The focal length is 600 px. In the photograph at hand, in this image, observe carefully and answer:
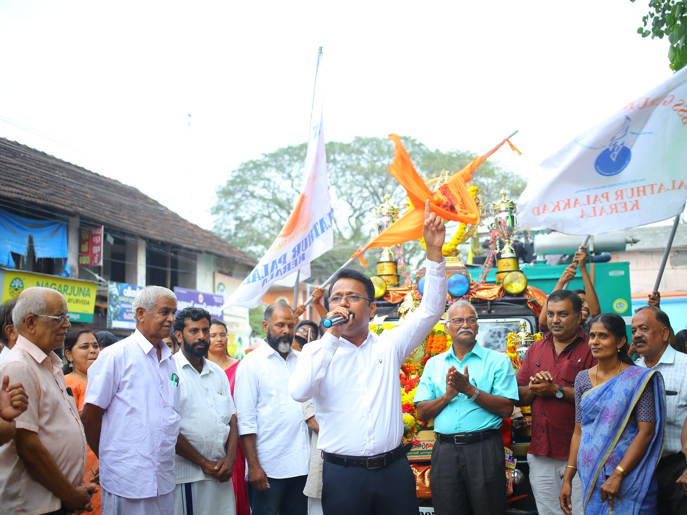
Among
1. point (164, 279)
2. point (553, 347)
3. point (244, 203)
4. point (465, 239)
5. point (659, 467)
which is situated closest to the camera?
point (659, 467)

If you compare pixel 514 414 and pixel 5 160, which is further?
pixel 5 160

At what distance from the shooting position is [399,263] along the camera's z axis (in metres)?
8.46

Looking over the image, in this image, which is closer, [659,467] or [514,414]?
[659,467]

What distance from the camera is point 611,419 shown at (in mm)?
3764

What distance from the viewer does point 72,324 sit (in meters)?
16.1

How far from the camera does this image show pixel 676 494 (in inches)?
153

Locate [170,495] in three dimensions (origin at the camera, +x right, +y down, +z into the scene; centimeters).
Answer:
(-119, 163, 410)

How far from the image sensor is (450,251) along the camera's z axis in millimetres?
7768

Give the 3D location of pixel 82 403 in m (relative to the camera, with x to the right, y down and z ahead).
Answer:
(-2.29, 1.28, 5.27)

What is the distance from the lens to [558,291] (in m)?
5.02

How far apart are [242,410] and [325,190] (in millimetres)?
2582

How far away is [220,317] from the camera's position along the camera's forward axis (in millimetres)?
21919

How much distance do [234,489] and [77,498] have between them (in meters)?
2.10

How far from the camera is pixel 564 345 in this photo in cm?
490

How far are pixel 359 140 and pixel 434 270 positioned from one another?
26.6 metres

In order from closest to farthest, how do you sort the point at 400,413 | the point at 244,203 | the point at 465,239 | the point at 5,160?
the point at 400,413 → the point at 465,239 → the point at 5,160 → the point at 244,203

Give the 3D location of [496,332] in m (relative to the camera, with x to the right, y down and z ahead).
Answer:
(1.74, 0.85, 6.73)

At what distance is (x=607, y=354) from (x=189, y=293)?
17.8 meters

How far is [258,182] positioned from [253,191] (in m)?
0.51

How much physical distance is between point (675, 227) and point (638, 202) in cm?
51

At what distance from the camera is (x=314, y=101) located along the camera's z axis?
22.5ft

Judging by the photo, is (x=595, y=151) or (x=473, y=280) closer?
(x=595, y=151)
